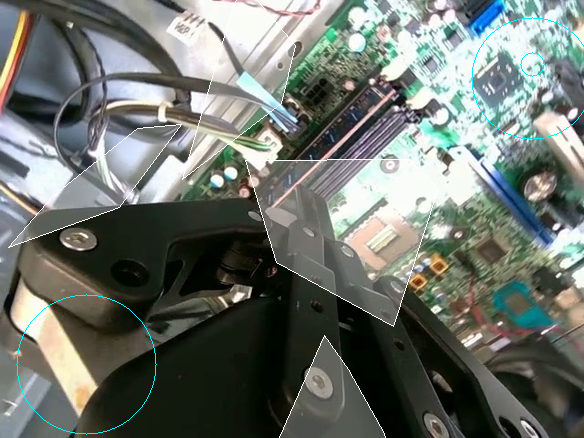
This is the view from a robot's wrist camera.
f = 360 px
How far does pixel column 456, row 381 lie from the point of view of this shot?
Close to 9.0 cm.
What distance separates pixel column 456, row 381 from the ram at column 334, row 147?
approx 11.5 cm
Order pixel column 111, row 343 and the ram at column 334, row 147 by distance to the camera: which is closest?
That would be pixel column 111, row 343.
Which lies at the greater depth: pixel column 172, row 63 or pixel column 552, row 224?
Farther: pixel column 552, row 224
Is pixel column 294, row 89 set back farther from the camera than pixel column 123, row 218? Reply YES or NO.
YES.
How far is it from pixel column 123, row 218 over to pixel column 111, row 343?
approx 2.8 cm
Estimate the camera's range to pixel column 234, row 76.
I'd estimate 20.4 cm.
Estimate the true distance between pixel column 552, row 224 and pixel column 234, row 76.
Straight line: 22.2 cm.
